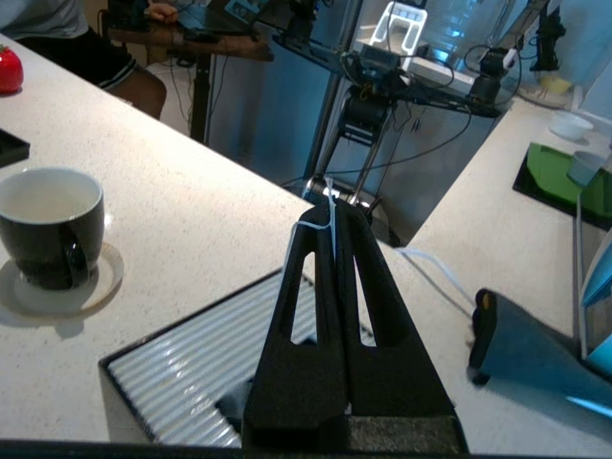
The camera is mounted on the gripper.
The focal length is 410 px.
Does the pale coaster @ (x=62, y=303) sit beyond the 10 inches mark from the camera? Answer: Yes.
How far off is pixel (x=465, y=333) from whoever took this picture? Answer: I'd estimate 18.5 inches.
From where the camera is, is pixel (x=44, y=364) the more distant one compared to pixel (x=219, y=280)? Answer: No.
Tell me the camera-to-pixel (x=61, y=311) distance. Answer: It's 15.1 inches away.
